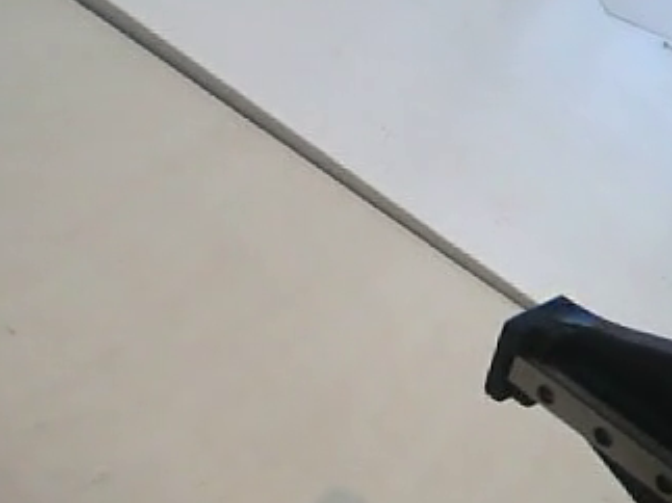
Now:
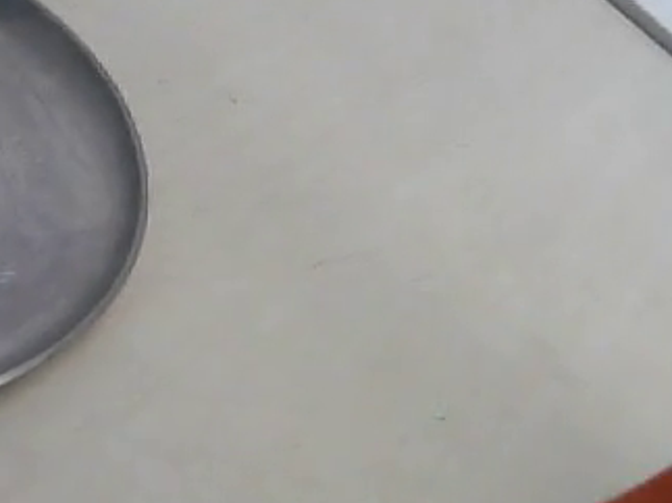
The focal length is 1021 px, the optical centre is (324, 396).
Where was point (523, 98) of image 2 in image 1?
[293, 296]
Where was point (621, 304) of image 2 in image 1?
[398, 475]
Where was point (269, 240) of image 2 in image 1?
[46, 457]
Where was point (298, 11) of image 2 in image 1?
[72, 239]
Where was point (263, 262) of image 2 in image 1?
[40, 480]
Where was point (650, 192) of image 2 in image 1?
[419, 368]
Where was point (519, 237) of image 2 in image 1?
[296, 424]
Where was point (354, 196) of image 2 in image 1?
[132, 404]
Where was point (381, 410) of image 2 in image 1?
out of view
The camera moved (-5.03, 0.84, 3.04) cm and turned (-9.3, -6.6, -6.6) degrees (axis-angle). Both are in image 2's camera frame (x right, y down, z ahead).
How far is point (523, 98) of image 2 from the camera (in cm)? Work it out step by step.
Same point in image 1: (293, 296)
Lens distortion: small
With the camera's turn undone = (293, 296) rotated by (9.3, 6.6, 6.6) degrees = (434, 128)
Disparity in x = 434 - 523 = -89 px
Pixels from centre = 434 - 324 = 110 px
Depth = (focal length * move right - pixels from centre * move ahead) / disparity = (1021 * (-5.03) - 110 * 3.04) / (-89) = (-5135.63 - 334.4) / (-89) = -5470.03 / (-89) = 61.5 cm
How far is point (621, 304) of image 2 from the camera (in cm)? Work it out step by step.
Same point in image 1: (398, 475)
Lens distortion: small
With the camera's turn undone = (398, 475) rotated by (9.3, 6.6, 6.6) degrees = (518, 324)
Disparity in x = 518 - 621 = -103 px
Pixels from centre = 518 - 324 = 194 px
Depth = (focal length * move right - pixels from centre * move ahead) / disparity = (1021 * (-5.03) - 194 * 3.04) / (-103) = (-5135.63 - 589.76) / (-103) = -5725.39 / (-103) = 55.6 cm
